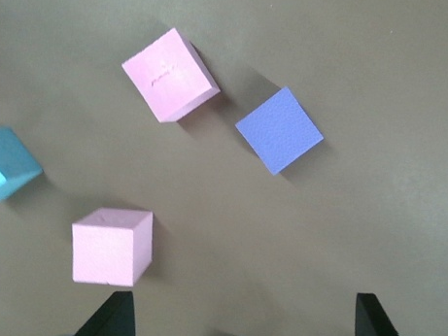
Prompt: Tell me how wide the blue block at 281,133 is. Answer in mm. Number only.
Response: 58

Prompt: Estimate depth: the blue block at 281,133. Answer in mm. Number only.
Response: 354

